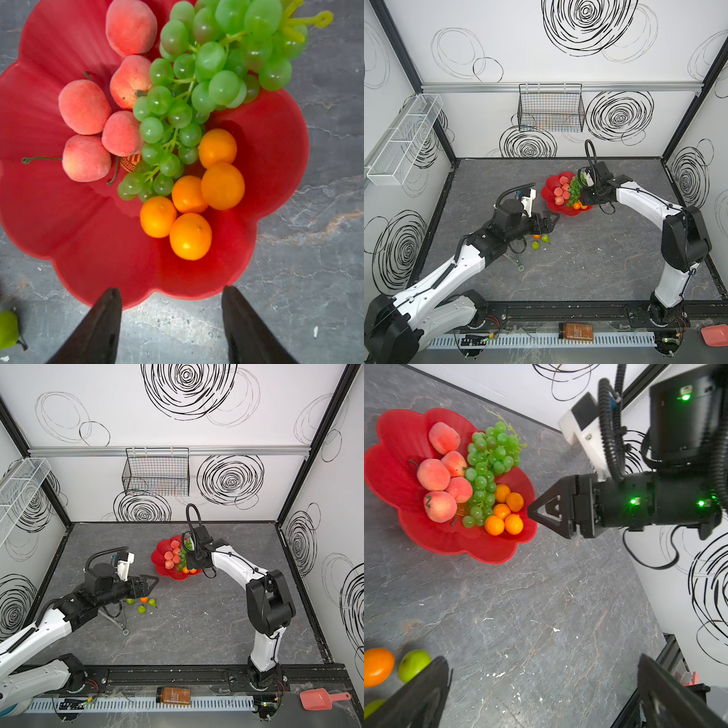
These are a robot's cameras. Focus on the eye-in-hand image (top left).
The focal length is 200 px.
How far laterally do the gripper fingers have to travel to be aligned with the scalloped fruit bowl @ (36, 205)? left 4.9 inches
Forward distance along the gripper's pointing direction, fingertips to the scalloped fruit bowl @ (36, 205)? 3.7 inches
